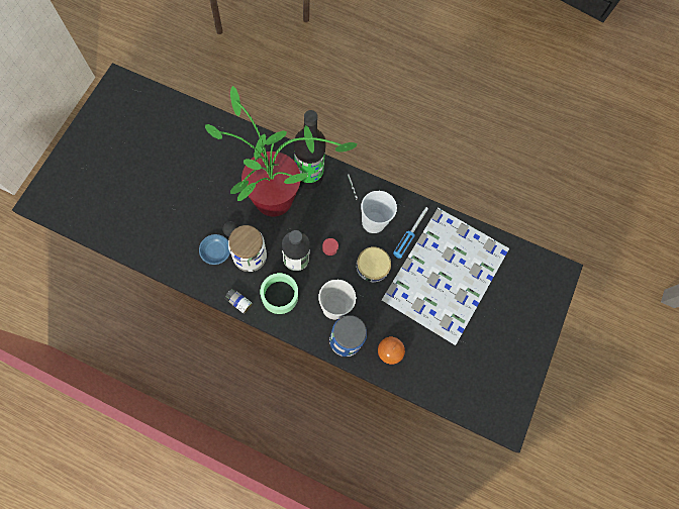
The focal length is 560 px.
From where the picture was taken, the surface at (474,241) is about 1.47 metres away.
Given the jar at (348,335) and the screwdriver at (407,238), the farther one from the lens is the screwdriver.
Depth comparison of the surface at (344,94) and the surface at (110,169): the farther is the surface at (344,94).
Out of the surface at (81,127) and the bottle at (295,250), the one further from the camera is the surface at (81,127).
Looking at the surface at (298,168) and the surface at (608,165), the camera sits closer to the surface at (298,168).
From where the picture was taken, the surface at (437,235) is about 1.47 metres away.
